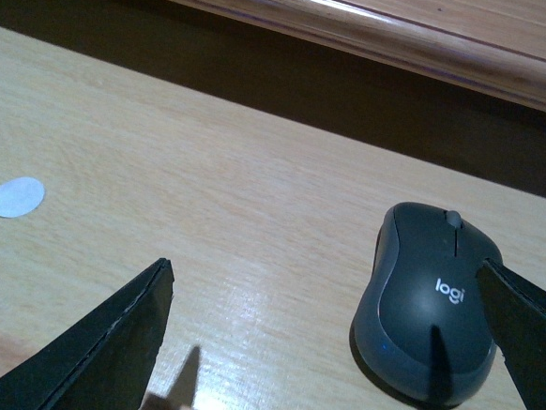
offset fingertips→the mouse at (431, 302), gripper frame, all three axes
Give it in centimeters. Round it.

right: 5 cm, down: 4 cm, forward: 3 cm

